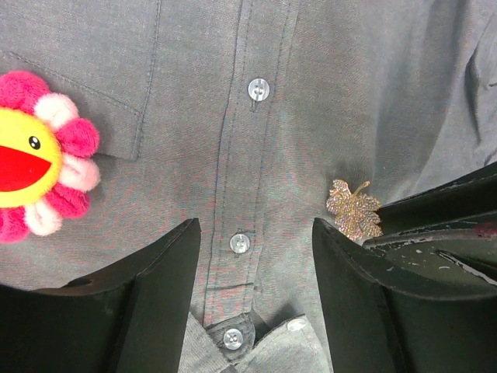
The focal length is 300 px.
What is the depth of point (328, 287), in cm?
11.4
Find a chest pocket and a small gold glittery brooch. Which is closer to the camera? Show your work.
Chest pocket: at (90, 50), depth ≈ 13.5 cm
Small gold glittery brooch: at (356, 219), depth ≈ 17.8 cm
Comparison: 13.5 < 17.8
Closer to the camera: chest pocket
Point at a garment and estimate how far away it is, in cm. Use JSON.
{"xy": [382, 97], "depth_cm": 18.9}
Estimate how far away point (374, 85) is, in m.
0.185
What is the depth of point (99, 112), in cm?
14.2
